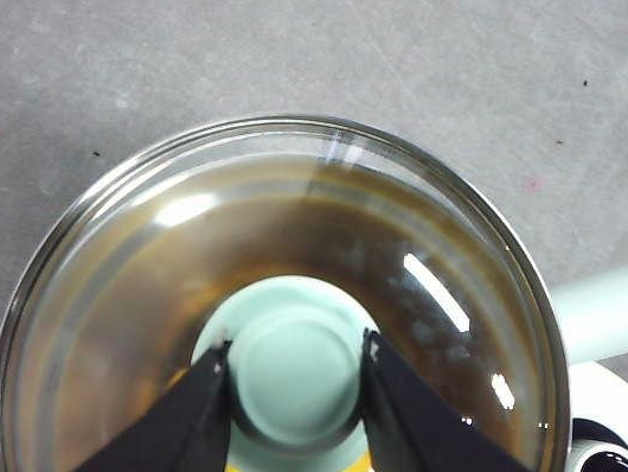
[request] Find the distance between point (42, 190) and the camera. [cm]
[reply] 31.7 cm.
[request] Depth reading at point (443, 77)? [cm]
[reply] 36.3 cm.
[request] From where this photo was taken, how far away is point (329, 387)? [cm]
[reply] 10.7 cm.
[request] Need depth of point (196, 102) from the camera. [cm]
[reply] 34.4 cm.
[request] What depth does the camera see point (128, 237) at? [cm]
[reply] 16.0 cm.
